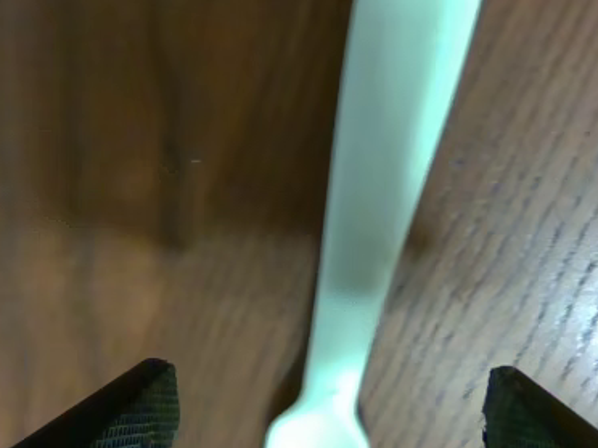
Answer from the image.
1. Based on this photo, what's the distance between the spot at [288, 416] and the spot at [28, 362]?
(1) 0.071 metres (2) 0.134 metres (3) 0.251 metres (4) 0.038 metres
(1)
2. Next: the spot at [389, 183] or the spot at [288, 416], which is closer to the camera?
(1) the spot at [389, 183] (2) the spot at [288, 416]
(1)
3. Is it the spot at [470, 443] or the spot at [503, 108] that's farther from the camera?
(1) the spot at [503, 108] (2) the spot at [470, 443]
(2)
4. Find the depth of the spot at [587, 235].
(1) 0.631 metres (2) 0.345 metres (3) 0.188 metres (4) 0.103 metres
(4)
